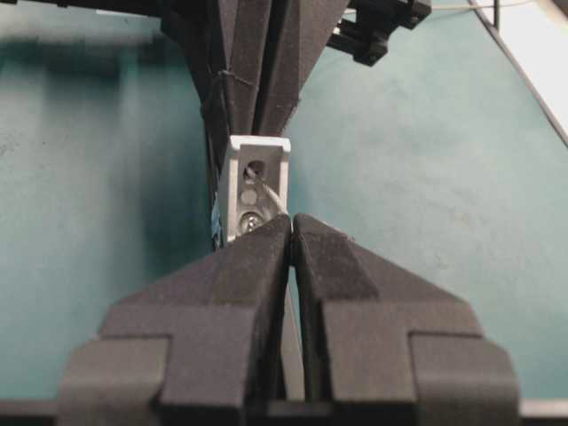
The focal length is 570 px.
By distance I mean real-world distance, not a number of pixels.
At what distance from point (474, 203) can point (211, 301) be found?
225mm

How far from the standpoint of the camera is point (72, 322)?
0.110m

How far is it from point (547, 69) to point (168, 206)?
284 millimetres

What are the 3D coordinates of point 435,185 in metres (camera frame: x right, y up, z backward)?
(0.078, 0.011, -0.273)

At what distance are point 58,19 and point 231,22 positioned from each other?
16.7 cm

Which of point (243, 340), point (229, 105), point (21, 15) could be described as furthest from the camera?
point (21, 15)

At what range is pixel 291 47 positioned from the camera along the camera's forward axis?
17.4cm

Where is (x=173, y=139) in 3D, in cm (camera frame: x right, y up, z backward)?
(-4.5, 3.1, -25.5)

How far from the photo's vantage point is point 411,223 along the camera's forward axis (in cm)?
25.2

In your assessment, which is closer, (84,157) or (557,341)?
(557,341)

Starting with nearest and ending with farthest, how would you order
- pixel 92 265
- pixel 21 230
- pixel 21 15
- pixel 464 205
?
pixel 92 265
pixel 21 230
pixel 464 205
pixel 21 15

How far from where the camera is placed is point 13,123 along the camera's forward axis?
24.1cm

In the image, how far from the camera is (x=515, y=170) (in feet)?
0.961

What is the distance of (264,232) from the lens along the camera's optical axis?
0.383 feet

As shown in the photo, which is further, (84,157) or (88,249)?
(84,157)

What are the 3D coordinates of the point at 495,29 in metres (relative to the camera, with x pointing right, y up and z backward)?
(0.157, 0.127, -0.398)

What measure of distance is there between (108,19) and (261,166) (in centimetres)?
17.8

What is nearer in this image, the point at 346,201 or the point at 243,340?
the point at 243,340

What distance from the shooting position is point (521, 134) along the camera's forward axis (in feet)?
1.039

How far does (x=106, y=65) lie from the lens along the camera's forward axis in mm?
280

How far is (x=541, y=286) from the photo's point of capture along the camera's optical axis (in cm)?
10.1

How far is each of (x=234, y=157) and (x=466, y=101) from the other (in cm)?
20.5

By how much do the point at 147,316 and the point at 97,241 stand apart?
152 mm
